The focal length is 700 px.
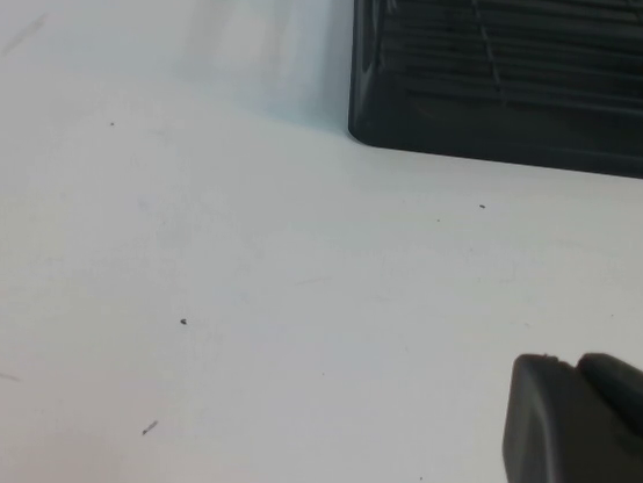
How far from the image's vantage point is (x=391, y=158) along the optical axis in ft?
1.30

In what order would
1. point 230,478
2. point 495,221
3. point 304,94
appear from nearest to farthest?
point 230,478 → point 495,221 → point 304,94

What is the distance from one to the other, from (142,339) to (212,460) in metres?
0.07

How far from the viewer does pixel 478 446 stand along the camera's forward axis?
0.27m

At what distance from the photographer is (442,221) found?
358mm

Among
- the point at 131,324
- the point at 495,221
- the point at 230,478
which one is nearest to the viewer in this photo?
the point at 230,478

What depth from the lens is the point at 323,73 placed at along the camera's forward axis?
45.5 cm

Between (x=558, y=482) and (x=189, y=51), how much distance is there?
429 millimetres

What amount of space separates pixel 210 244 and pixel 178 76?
0.504ft

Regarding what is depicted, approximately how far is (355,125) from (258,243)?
0.338 ft

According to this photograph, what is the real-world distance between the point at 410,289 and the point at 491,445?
8.1cm

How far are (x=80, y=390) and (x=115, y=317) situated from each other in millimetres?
38

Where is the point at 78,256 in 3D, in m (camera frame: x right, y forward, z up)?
(-0.114, 0.330, -0.007)

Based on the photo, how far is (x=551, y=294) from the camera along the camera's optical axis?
32.5 cm

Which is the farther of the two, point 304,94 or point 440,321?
point 304,94

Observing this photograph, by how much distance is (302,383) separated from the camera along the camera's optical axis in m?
0.28

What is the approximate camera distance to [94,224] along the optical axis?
346 millimetres

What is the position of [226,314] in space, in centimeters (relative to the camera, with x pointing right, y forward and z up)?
(-4.1, 30.7, -3.2)

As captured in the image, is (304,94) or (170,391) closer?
(170,391)

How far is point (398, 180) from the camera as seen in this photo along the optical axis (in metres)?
0.38

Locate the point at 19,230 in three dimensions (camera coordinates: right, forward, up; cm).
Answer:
(-14.6, 34.1, 0.5)

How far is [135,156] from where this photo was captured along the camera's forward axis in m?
0.39

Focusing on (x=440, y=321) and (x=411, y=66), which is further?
(x=411, y=66)
